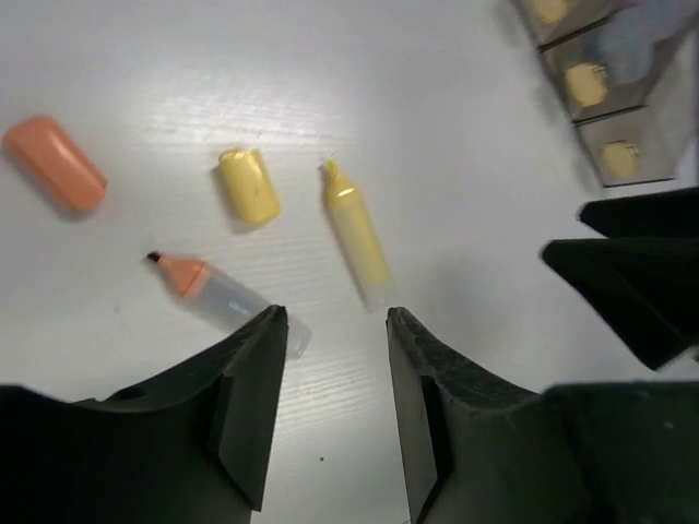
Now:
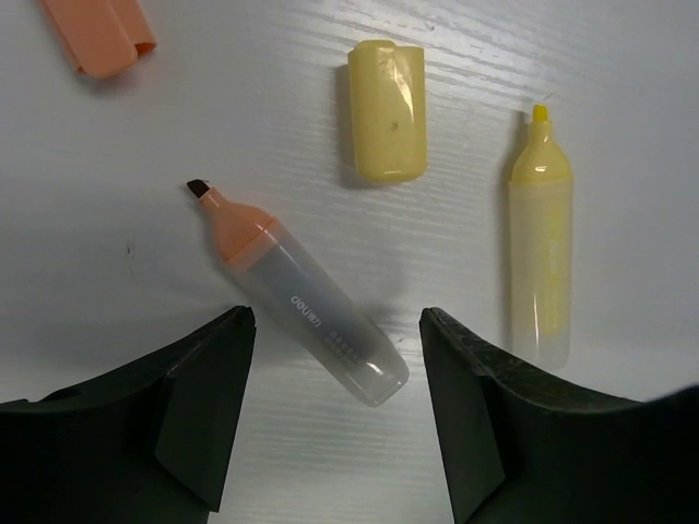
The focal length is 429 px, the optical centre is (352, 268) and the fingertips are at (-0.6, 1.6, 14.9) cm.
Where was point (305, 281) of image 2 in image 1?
[234, 293]
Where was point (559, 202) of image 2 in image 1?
[357, 207]
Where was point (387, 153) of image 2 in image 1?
[257, 207]
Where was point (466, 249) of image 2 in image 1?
[319, 249]
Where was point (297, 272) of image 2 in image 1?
[228, 289]
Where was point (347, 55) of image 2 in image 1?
[218, 161]
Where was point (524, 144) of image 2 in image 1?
[329, 182]
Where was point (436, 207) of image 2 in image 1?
[293, 230]
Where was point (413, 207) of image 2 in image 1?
[281, 234]
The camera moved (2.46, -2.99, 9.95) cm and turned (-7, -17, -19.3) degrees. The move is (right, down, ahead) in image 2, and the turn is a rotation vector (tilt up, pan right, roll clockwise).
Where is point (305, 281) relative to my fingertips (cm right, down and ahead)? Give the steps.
In image 1: (234, 293)
Lens distortion: small
With the camera's turn undone = (234, 293) rotated by (7, 17, 19.3) degrees = (369, 223)
Shift in x = 369 - 305 = 64 px
Pixels from centre = 369 - 352 = 17 px
Depth = (focal length * move right - pixels from centre * move ahead) / shift = (429 * 2.46 - 17 * 9.95) / 64 = (1055.34 - 169.15) / 64 = 886.19 / 64 = 13.8 cm
Right of the camera = (x - centre x) * depth / focal length = (305 - 352) * 13.8 / 429 = -1.5 cm
Down from the camera = (y - centre y) * depth / focal length = (281 - 268) * 13.8 / 429 = 0.4 cm
Offset = (right, down, depth) - fingertips = (-1.5, 0.4, 13.8) - (-0.6, 1.6, 14.9) = (-0.9, -1.2, -1.1) cm
Between the fingers? maybe
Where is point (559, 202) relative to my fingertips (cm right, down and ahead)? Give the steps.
In image 1: (357, 207)
Lens distortion: small
With the camera's turn undone = (357, 207) rotated by (7, 17, 19.3) degrees = (520, 176)
Shift in x = 520 - 559 = -39 px
Pixels from centre = 520 - 352 = 168 px
Depth = (focal length * move right - pixels from centre * move ahead) / shift = (429 * 2.46 - 168 * 9.95) / (-39) = (1055.34 - 1671.6) / (-39) = -616.26 / (-39) = 15.8 cm
Right of the camera = (x - centre x) * depth / focal length = (559 - 352) * 15.8 / 429 = 7.6 cm
Down from the camera = (y - centre y) * depth / focal length = (202 - 268) * 15.8 / 429 = -2.4 cm
Offset = (right, down, depth) - fingertips = (7.6, -2.4, 15.8) - (-0.6, 1.6, 14.9) = (8.2, -4.0, 0.9) cm
Between the fingers? no
